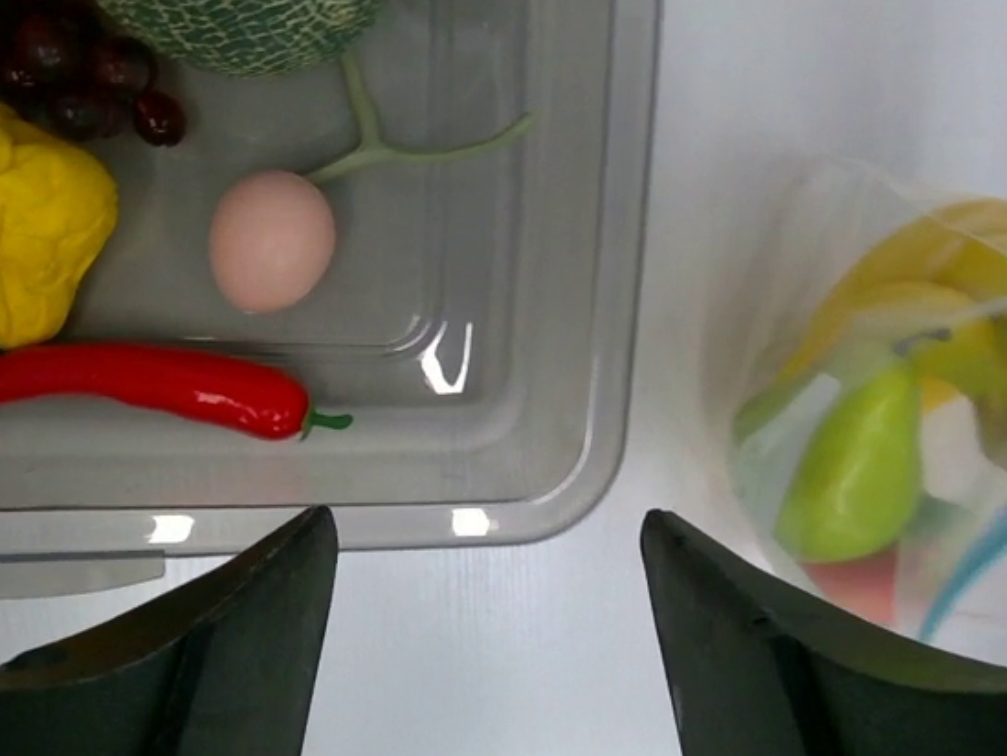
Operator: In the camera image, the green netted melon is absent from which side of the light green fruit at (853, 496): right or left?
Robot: Right
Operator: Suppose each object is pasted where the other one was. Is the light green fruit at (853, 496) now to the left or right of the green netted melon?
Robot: Left
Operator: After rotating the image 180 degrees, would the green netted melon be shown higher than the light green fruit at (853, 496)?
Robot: No
